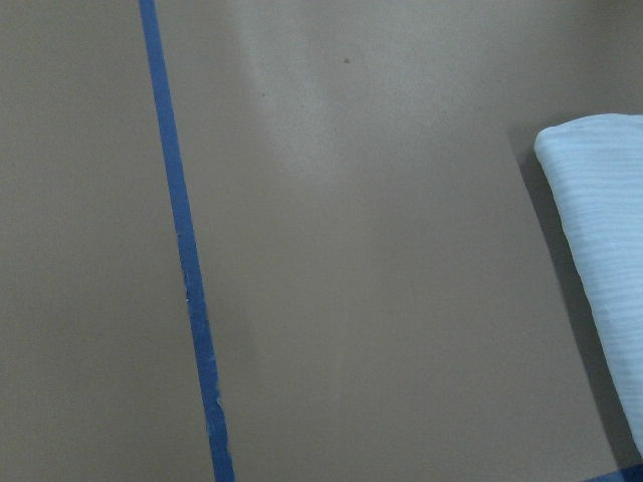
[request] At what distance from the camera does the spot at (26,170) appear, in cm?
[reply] Looks like 27.2 centimeters.
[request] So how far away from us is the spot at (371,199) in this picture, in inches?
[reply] Somewhere near 11.4 inches.
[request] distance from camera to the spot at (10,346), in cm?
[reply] Estimated at 24.8 centimeters.
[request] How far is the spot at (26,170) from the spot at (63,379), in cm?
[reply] 12.3 centimeters or so.
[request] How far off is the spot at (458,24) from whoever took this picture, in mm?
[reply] The camera is 327 millimeters from the spot at (458,24).
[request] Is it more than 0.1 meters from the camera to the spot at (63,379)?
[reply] yes
